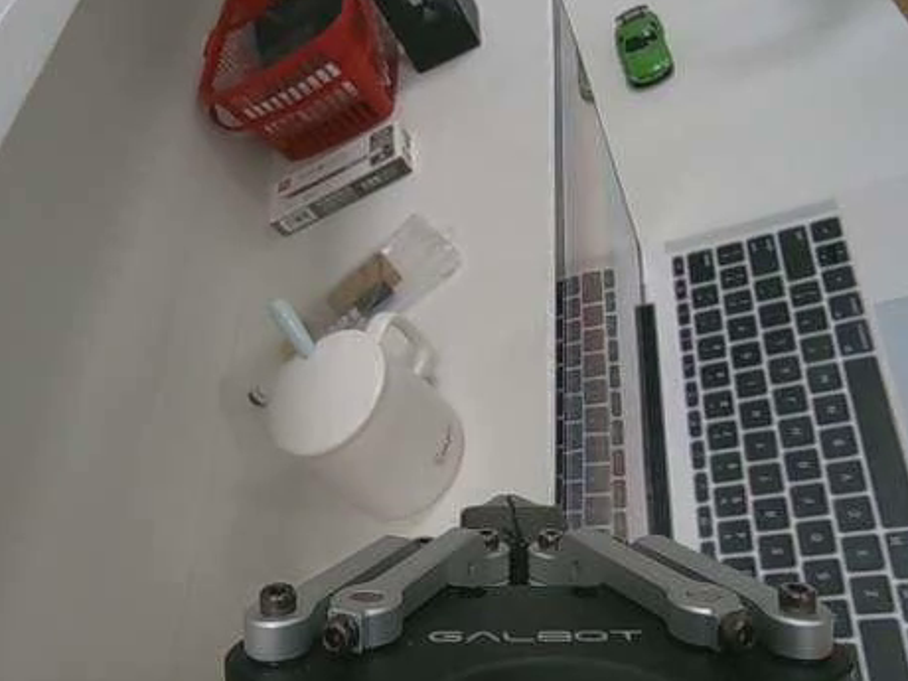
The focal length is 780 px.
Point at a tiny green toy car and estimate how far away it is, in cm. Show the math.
Location: (638, 44)
Endpoints: (619, 55), (666, 39)
Size in pixels = √((666 - 619)² + (55 - 39)²) = 50 px
Actual size ≈ 3.8 cm
Distance from the camera = focal length × actual size / size in pixels = 780 × 3.8 / 50 = 59.3 cm
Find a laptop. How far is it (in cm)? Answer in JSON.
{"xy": [784, 447], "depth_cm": 39.1}
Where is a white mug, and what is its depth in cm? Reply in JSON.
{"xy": [360, 417], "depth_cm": 42.5}
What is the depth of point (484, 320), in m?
0.555
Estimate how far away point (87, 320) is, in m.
0.543
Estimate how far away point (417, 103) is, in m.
0.758
